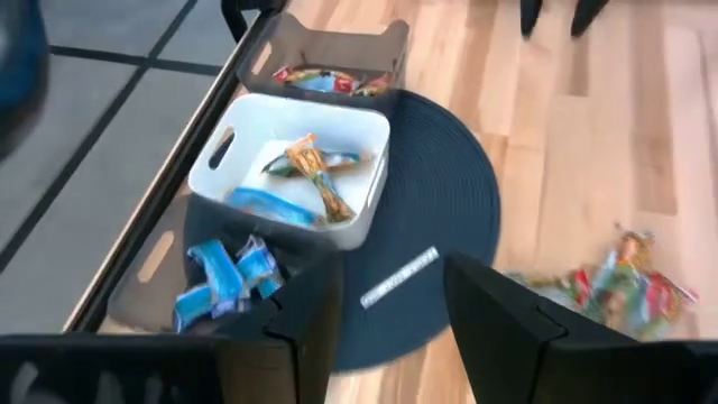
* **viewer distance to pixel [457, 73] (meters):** 0.510
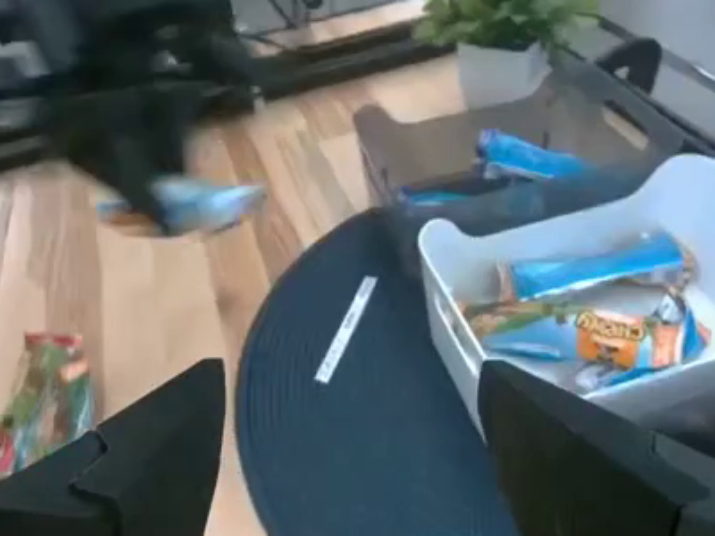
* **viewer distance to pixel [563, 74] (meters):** 0.483
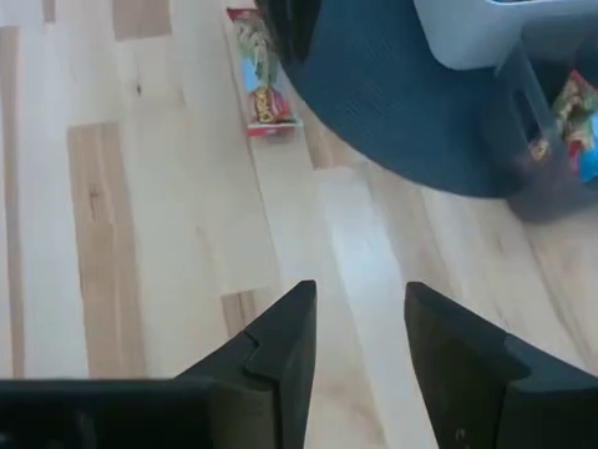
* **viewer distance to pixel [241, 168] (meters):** 0.318
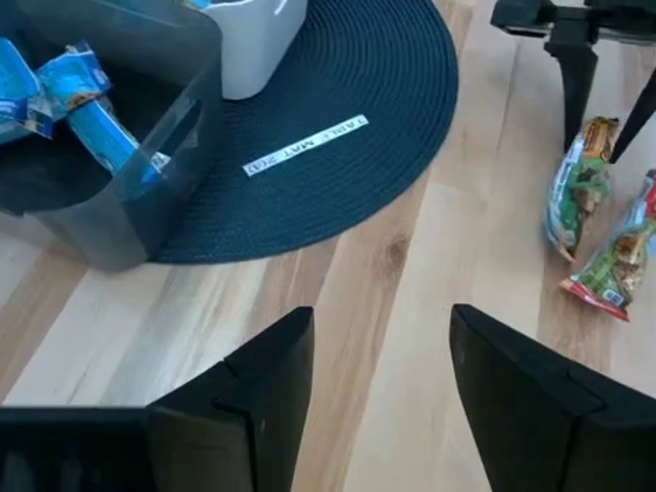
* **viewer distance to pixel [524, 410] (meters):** 0.070
